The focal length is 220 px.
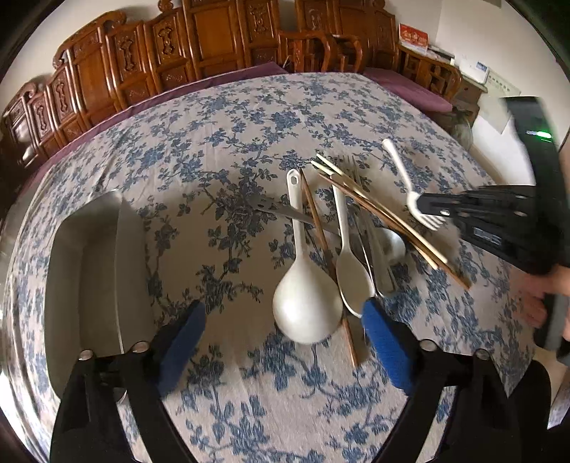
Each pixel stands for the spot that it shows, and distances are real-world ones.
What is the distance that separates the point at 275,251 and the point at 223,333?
0.09 meters

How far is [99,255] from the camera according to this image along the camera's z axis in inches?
7.59

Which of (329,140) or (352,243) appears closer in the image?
(352,243)

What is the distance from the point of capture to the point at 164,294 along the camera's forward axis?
0.18 meters

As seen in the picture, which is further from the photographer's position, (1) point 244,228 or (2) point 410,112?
(2) point 410,112

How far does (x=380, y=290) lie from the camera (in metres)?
0.17

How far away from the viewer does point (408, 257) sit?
0.636 ft

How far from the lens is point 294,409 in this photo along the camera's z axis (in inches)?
5.11

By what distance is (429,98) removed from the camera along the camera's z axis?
69.0 centimetres

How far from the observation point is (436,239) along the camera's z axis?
0.672 feet

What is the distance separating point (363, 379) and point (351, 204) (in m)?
0.17

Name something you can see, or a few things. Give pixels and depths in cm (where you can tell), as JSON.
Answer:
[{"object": "smaller white spoon", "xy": [351, 274], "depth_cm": 18.0}, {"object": "big white spoon", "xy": [306, 310], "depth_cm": 15.1}, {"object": "white organizer tray", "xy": [89, 267]}]

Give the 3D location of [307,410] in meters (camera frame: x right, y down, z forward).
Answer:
(0.018, 0.127, 0.129)

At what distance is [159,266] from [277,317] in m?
0.13

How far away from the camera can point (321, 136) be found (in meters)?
0.30

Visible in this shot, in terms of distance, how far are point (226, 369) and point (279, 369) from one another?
1.64 inches

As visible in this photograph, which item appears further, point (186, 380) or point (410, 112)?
point (410, 112)

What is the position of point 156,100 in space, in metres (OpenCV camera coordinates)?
(-0.584, -0.647, 0.720)
